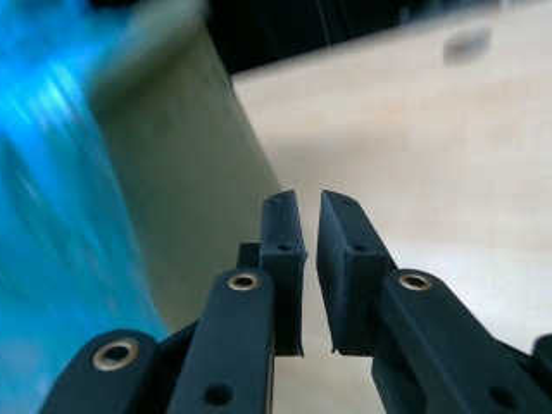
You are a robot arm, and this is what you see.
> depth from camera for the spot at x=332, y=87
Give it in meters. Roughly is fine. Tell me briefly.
The range from the camera to the spot at x=332, y=87 is 0.49m.
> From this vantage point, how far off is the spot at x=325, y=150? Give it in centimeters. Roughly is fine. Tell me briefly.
The distance between the lens and the spot at x=325, y=150 is 39cm.
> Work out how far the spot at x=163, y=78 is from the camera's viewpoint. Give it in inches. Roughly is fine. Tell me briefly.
The distance from the camera to the spot at x=163, y=78 is 8in.
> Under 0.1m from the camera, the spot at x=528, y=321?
No.
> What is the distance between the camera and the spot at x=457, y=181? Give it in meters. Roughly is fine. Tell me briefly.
Relative to the camera, the spot at x=457, y=181 sits at a depth of 0.28m.
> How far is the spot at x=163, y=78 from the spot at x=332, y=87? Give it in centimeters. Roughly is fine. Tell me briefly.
Taking depth into account, the spot at x=163, y=78 and the spot at x=332, y=87 are 33cm apart.
